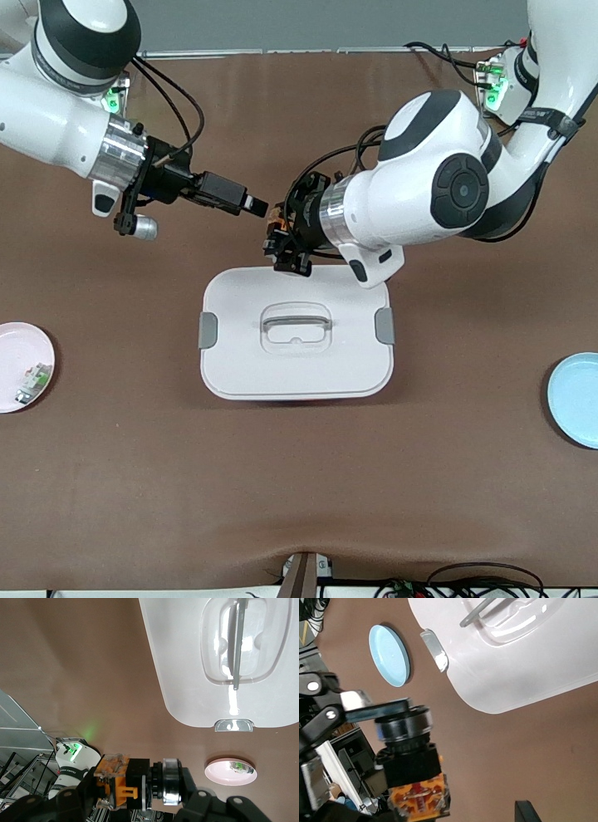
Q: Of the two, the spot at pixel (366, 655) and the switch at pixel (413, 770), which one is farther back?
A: spot at pixel (366, 655)
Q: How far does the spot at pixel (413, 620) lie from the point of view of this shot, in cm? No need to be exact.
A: 70
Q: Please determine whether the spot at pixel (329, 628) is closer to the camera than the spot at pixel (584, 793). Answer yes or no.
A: no
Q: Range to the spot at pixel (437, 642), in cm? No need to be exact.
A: 41
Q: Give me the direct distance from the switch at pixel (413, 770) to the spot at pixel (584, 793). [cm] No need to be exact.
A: 46
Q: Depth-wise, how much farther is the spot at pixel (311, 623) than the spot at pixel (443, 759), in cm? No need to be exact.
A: 37
